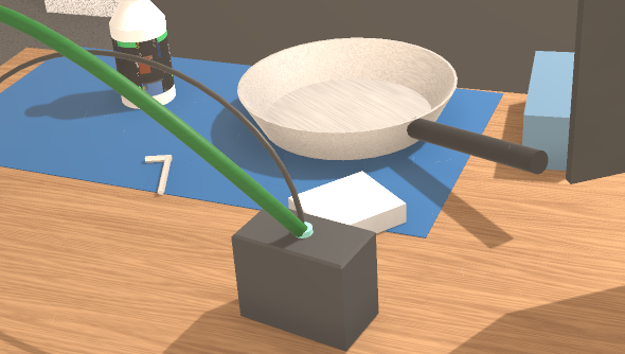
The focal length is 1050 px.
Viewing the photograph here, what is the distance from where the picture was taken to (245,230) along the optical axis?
83.4 cm

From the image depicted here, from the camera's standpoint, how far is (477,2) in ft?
4.957

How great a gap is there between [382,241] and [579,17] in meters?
0.286

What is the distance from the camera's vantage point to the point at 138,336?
85.9 cm

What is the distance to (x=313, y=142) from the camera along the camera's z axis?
1.069 metres

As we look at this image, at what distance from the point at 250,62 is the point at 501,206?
77.9 cm

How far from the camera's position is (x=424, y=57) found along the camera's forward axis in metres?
1.207

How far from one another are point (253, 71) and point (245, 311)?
1.321ft

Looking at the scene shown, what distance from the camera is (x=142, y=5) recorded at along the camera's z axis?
117.8 cm

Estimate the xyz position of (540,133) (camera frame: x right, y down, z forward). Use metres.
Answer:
(0.223, -0.043, 1.032)

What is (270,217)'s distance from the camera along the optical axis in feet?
2.783

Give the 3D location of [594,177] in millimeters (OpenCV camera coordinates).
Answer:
(225, 0, 845)

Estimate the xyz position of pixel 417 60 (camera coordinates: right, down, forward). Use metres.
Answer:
(0.121, -0.134, 1.212)

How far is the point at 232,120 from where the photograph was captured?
3.883 feet

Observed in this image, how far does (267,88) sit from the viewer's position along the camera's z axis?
1.204 meters
